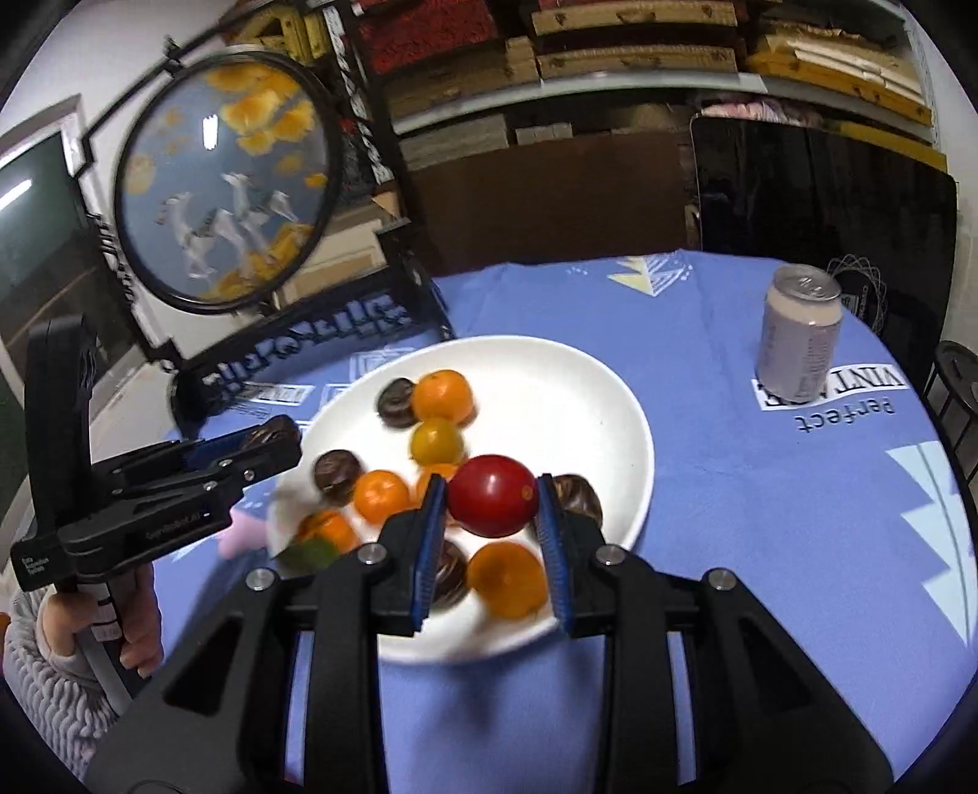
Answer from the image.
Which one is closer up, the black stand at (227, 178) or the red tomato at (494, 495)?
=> The red tomato is closer to the camera.
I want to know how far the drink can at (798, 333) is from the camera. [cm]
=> 18.3 centimetres or so.
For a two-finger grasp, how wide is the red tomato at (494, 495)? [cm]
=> Around 2.8 centimetres across.
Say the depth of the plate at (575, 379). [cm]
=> 26.9 centimetres, roughly.
